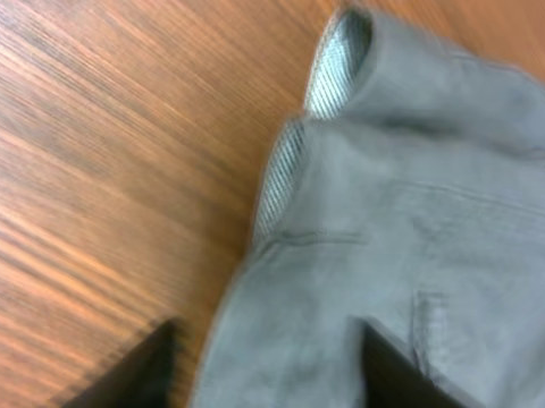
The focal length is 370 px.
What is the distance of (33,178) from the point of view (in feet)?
0.40

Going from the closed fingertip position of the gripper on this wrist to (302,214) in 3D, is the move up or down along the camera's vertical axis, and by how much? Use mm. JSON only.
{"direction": "up", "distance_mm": 29}

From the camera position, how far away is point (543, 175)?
0.21m

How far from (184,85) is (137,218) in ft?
0.17

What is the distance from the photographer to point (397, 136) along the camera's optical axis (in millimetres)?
166

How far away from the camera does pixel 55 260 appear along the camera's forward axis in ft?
0.43

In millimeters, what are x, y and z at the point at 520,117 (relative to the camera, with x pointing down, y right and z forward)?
(-44, 126, 187)

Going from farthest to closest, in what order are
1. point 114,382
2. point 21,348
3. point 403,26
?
point 403,26
point 21,348
point 114,382

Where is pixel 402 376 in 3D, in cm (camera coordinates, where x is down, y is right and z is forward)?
(3.0, 2.2, 6.3)

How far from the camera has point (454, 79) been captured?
16.3cm

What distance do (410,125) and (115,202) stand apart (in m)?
0.13

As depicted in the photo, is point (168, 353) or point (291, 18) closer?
point (168, 353)

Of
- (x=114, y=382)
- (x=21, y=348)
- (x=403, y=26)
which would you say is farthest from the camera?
(x=403, y=26)

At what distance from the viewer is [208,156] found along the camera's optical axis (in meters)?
0.14

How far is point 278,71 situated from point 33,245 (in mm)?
109

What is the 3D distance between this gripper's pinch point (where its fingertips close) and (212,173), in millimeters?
70

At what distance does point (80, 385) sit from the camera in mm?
146

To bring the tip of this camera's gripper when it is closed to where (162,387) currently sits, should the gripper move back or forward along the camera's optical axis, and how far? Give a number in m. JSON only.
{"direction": "back", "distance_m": 0.020}

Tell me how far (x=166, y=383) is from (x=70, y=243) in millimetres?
77

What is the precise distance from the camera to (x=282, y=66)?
14.2cm

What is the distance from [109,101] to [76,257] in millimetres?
58

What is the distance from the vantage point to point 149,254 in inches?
5.61

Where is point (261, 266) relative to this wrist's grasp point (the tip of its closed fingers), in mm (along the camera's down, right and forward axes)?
(-7, -3, 61)

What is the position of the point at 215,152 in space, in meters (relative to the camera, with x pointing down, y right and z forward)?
(-0.020, -0.022, 0.142)

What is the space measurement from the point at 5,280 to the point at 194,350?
7.9 centimetres

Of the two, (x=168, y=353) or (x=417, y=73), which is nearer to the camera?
(x=168, y=353)

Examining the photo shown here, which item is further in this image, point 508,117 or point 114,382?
point 508,117
